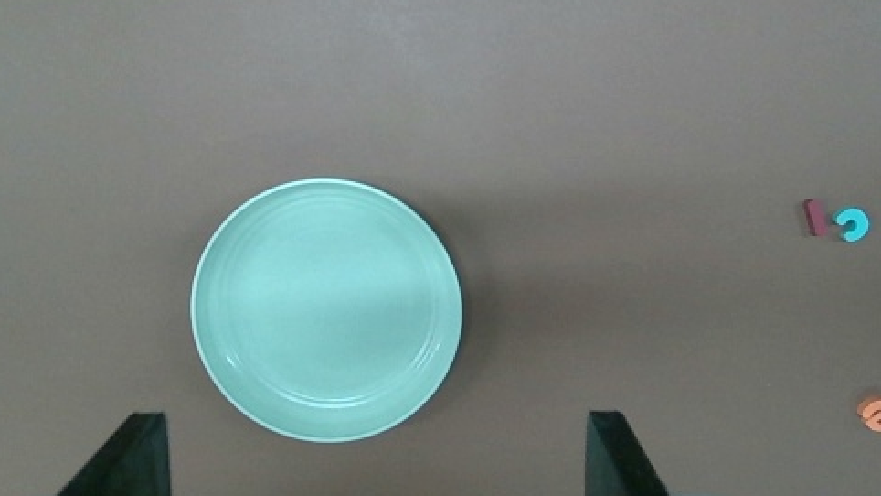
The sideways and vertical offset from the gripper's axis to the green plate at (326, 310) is 64 millimetres left and 83 millimetres down.
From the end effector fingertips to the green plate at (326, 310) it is 379 millimetres.
